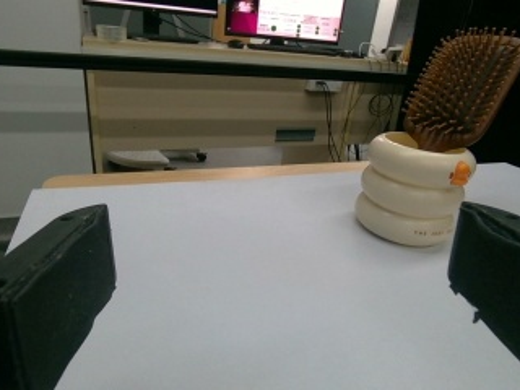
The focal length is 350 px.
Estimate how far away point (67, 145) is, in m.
1.33
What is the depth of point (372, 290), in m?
0.29
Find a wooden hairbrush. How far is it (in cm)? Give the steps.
Location: (465, 82)
Opposite edges: (425, 68), (498, 108)
Span in pixels = √((498 - 425)² + (108 - 68)²) = 83 px
True span ≈ 8.3 cm
Depth = focal length × true span / span in pixels = 350 × 8.3 / 83 = 35.0 cm
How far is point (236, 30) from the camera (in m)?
1.72
